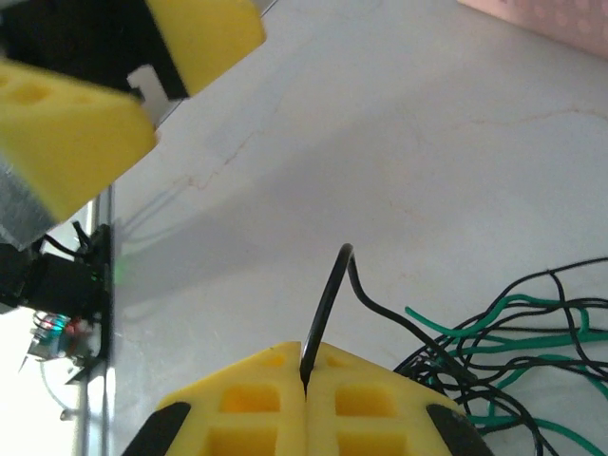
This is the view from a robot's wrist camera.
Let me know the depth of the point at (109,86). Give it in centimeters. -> 18.0 centimeters
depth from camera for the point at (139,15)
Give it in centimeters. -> 17.8 centimeters
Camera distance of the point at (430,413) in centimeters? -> 6.1 centimeters
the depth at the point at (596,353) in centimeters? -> 15.3 centimeters
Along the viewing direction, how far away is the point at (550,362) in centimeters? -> 15.7 centimeters
